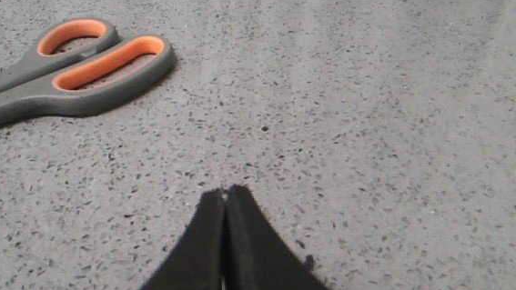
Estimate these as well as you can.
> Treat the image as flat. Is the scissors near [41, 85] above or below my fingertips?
Above
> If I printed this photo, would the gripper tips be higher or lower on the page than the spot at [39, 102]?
Lower
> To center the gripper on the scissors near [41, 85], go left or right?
Left
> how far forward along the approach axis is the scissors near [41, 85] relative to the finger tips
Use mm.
100 millimetres
